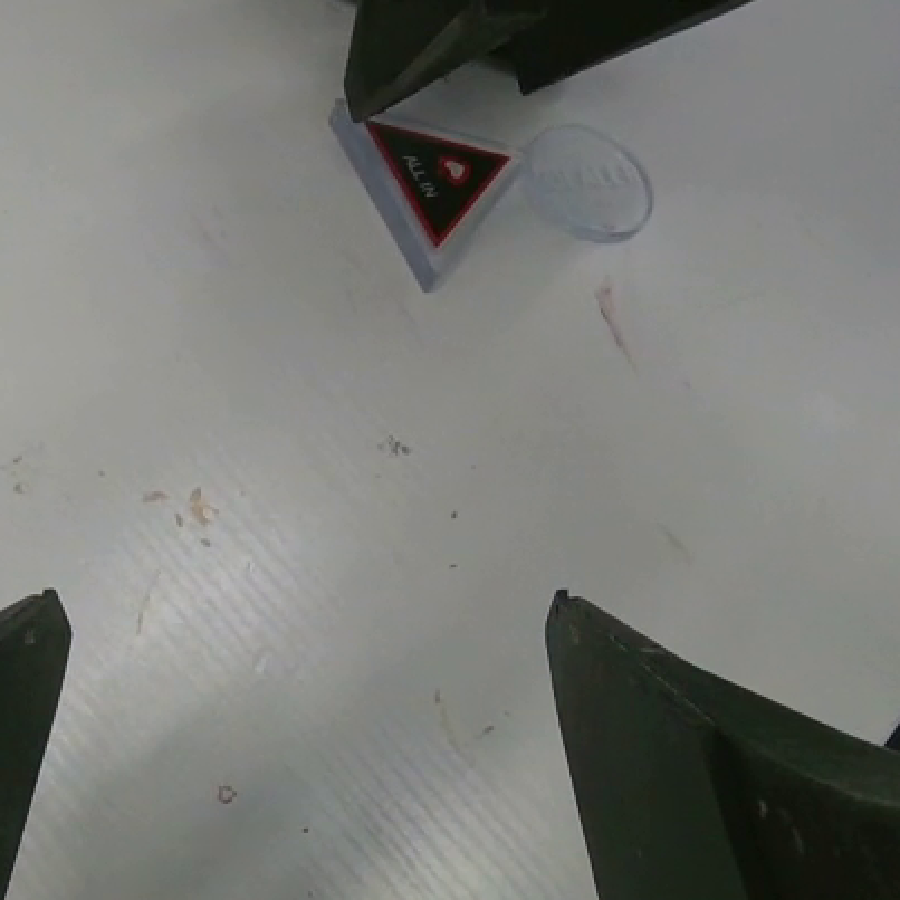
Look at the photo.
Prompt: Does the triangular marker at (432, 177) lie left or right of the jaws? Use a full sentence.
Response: With respect to the fingers, the triangular marker at (432, 177) is located on the right.

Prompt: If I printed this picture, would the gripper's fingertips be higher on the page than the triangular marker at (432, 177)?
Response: No.

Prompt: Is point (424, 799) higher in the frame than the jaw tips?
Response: No.

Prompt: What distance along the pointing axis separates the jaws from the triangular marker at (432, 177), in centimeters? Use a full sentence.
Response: For the fingertips to be even with the triangular marker at (432, 177), the arm must advance 18 cm.

